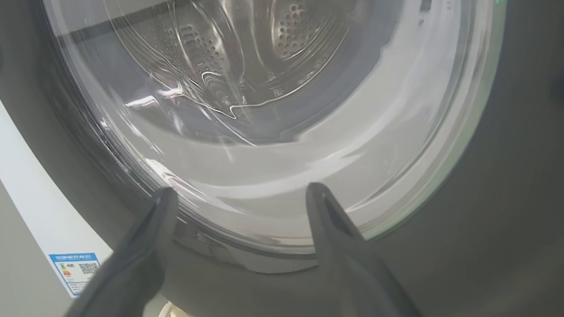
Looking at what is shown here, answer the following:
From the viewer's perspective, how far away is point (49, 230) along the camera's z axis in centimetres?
41.5

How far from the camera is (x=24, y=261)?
0.573 m

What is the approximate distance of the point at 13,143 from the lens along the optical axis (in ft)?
1.103

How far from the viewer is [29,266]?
564 millimetres

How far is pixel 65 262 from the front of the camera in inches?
17.88

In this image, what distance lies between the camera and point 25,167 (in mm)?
356

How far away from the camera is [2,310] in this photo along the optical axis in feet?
1.617
